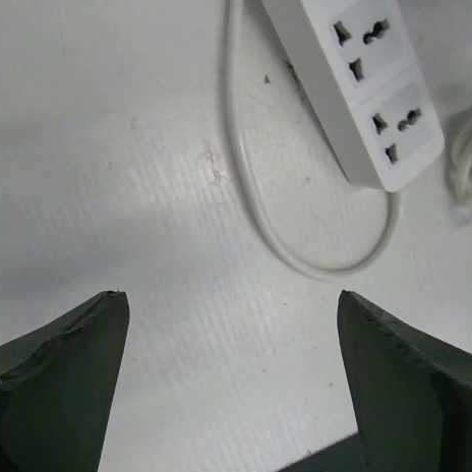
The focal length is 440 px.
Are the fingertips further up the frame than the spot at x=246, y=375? Yes.
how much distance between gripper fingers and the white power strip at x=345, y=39 Approximately 14 cm.
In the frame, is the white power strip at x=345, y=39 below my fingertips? No.
